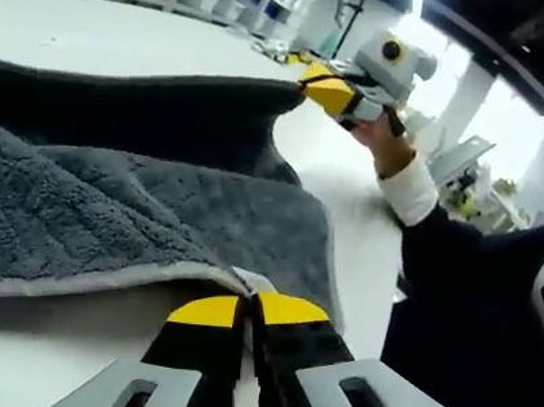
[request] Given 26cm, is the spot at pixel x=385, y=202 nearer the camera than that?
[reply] No
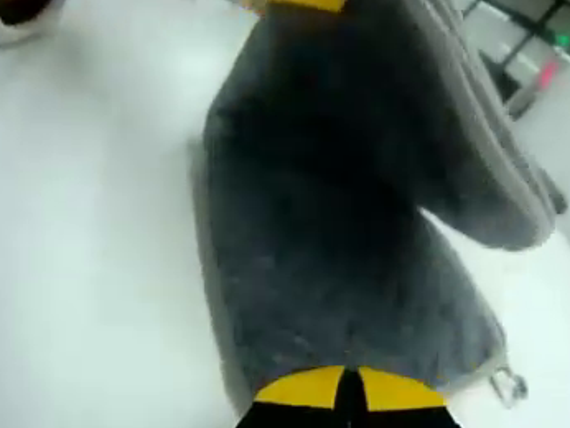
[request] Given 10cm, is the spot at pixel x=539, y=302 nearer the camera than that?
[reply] No
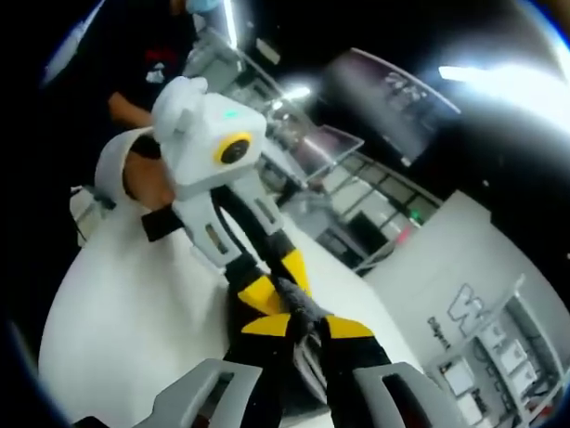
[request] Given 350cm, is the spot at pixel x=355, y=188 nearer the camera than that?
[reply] No
